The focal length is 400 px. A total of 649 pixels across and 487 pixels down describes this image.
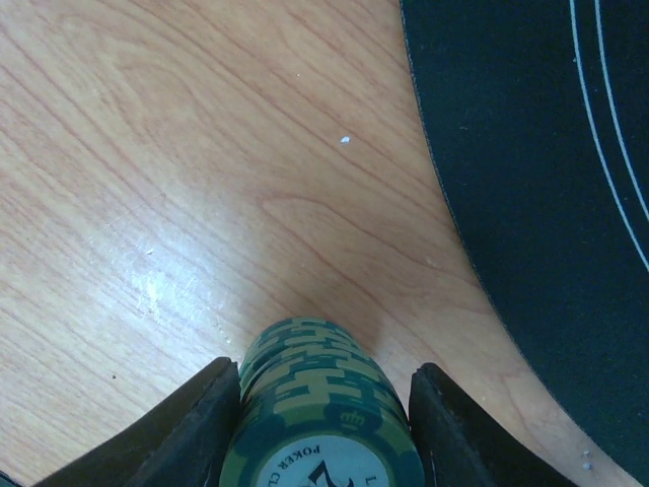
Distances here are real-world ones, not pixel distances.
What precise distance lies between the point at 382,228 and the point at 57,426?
123mm

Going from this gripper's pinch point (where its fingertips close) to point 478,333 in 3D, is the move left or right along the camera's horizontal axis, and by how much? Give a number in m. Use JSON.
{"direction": "right", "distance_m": 0.047}

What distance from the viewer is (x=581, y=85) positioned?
11.0cm

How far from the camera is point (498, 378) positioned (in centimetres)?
12.8

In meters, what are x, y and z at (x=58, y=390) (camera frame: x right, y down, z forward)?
(-0.085, 0.047, 0.126)

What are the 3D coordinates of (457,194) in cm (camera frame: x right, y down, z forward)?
(3.9, -1.4, 11.5)

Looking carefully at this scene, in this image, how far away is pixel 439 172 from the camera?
0.375ft

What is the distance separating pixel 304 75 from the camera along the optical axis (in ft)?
0.362

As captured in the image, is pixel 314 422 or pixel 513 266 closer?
pixel 314 422

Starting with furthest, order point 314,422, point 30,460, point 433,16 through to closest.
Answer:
point 30,460 → point 433,16 → point 314,422

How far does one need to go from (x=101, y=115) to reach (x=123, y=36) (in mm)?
22

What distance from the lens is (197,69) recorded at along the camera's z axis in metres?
0.110

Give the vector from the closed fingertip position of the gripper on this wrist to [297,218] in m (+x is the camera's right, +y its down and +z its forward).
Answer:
(-0.009, -0.041, 0.022)

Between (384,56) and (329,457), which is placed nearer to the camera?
(329,457)

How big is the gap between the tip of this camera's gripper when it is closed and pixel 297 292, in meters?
0.033

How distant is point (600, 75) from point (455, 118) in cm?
4.2

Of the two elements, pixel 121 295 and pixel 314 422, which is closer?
pixel 314 422

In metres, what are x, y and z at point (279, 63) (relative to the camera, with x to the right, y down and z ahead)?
(-0.013, -0.050, 0.110)

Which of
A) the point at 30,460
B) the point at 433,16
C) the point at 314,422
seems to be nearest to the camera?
the point at 314,422

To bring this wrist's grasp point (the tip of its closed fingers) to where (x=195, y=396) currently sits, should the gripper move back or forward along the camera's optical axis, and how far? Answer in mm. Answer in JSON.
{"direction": "back", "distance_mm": 26}

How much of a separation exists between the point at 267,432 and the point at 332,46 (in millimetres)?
97

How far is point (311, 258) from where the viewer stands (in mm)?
120

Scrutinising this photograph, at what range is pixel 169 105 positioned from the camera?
11.1 cm

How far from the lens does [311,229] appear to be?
0.387ft

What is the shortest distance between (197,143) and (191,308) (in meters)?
0.050

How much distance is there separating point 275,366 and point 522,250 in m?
0.080

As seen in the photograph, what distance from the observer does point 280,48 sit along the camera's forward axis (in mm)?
109
